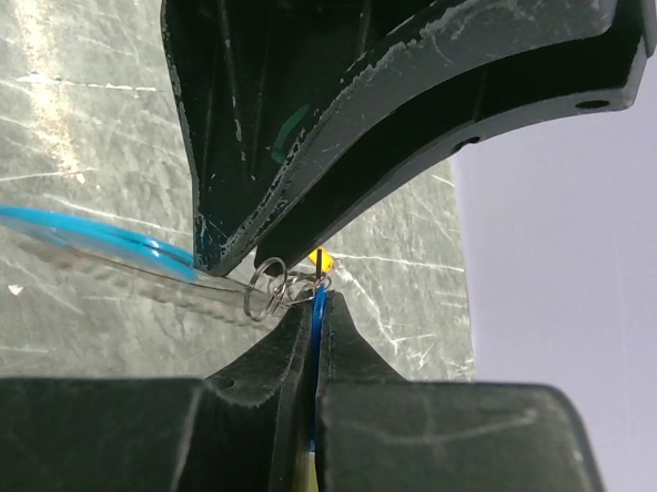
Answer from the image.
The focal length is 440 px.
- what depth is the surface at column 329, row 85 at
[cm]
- The depth is 8.6 cm.
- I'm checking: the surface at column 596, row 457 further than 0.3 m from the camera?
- yep
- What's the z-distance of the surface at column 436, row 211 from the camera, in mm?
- It's roughly 721 mm from the lens.
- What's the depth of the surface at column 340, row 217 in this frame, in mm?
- Estimated at 138 mm.
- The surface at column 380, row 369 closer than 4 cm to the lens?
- nope
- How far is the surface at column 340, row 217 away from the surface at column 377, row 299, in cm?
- Somewhere around 50.0 cm.
